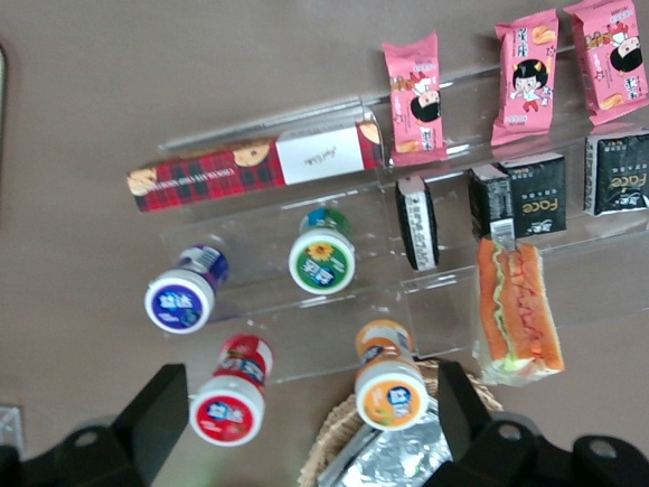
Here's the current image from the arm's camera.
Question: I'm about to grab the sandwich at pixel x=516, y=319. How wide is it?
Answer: 1.9in

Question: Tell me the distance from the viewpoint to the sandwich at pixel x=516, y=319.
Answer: 12.2in

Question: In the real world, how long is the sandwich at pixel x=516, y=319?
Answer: 3.9in

